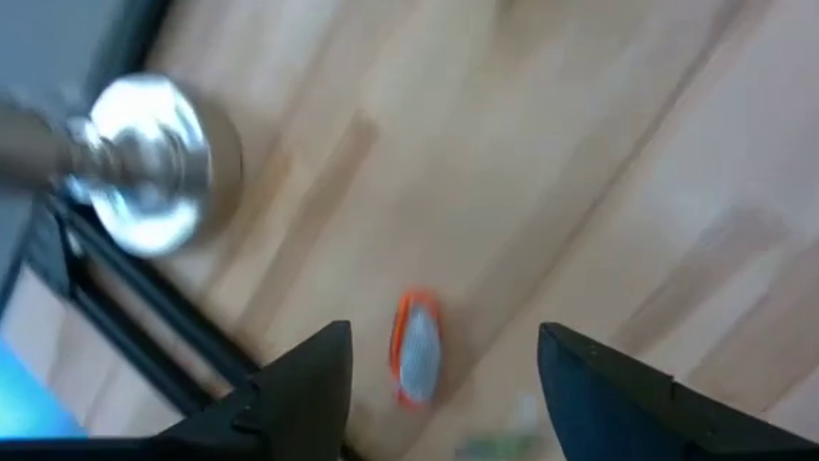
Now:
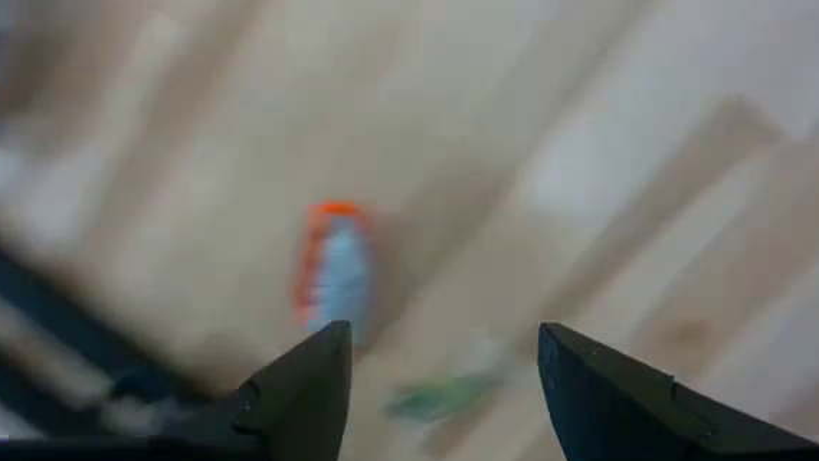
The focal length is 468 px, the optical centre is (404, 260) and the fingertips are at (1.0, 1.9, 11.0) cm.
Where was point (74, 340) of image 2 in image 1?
[235, 382]
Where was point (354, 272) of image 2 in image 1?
[429, 343]
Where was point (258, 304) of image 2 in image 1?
[365, 366]
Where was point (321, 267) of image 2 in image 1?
[407, 339]
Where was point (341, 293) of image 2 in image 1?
[420, 359]
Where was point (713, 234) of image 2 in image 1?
[737, 316]
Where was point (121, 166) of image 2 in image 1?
[277, 263]
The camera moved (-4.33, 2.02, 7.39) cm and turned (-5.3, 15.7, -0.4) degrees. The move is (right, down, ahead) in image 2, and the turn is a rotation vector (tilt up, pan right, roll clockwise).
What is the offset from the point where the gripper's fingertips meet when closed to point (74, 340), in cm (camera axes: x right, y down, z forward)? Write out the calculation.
In image 1: (235, 382)
Lens distortion: small, but there's too little parallax to triangulate reliably
Depth ≈ 24.1 cm
Right of the camera ≈ -17.2 cm
Down from the camera ≈ 4.2 cm
Offset = (right, down, depth) - fingertips = (-17.2, 4.2, 24.1) - (1.0, 1.9, 11.0) = (-18.2, 2.3, 13.1) cm
Between the fingers? no
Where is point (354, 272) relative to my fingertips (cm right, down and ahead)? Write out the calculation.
In image 1: (429, 343)
Lens distortion: small
Corrected for the turn = (429, 343) rotated by (5.3, -15.7, 0.4) degrees = (299, 300)
Parallax in x = 299 - 354 = -55 px
Pixels from centre = 299 - 404 = -105 px
Depth = (focal length × move right - pixels from centre × move ahead) / parallax = (468 × (-4.33) - (-105) × 7.39) / (-55) = (-2026.44 - (-775.95)) / (-55) = -1250.49 / (-55) = 22.7 cm
Right of the camera = (x - centre x) × depth / focal length = (354 - 404) × 22.7 / 468 = -2.4 cm
Down from the camera = (y - centre y) × depth / focal length = (272 - 260) × 22.7 / 468 = 0.6 cm
Offset = (right, down, depth) - fingertips = (-2.4, 0.6, 22.7) - (1.0, 1.9, 11.0) = (-3.4, -1.3, 11.7) cm
Between the fingers? no
